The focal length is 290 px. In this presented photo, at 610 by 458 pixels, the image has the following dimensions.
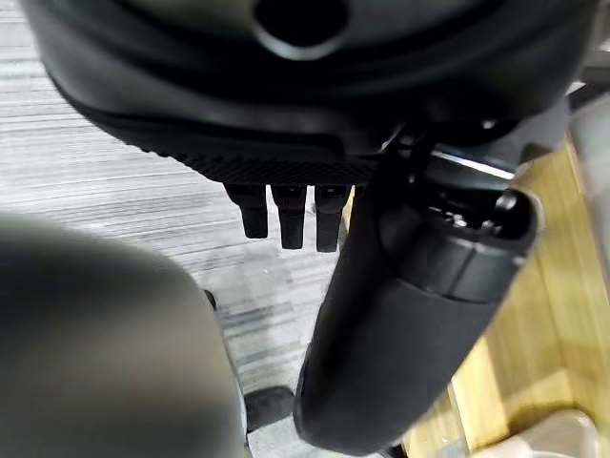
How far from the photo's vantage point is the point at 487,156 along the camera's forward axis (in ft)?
0.176

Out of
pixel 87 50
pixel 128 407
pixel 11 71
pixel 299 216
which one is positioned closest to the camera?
pixel 87 50

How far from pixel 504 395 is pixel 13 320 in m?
0.518

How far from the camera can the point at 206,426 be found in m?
0.100

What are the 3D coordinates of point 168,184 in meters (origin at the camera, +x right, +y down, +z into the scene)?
(-0.288, -0.106, 0.559)

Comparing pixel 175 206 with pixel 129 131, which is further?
pixel 175 206

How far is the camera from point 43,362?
2.71 inches

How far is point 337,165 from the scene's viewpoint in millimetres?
74

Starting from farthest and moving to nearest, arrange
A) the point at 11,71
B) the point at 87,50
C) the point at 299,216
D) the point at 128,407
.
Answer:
the point at 11,71 > the point at 299,216 > the point at 128,407 > the point at 87,50

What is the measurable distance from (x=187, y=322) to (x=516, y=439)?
0.479m

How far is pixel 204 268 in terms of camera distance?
55.8 centimetres

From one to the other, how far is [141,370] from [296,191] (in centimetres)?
9.2

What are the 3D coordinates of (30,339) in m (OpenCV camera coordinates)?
(-0.069, 0.024, 0.069)

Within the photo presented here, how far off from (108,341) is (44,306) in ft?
0.058

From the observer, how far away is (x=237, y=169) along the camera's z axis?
0.274ft

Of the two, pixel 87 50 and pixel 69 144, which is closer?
pixel 87 50

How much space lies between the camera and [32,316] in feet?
0.236

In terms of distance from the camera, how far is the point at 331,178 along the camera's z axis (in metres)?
0.085

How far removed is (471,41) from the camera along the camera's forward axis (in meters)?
0.039

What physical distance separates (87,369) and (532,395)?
54.8cm

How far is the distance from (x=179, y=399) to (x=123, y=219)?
0.543m

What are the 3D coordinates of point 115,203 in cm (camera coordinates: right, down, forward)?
(-36.8, -6.6, 53.0)
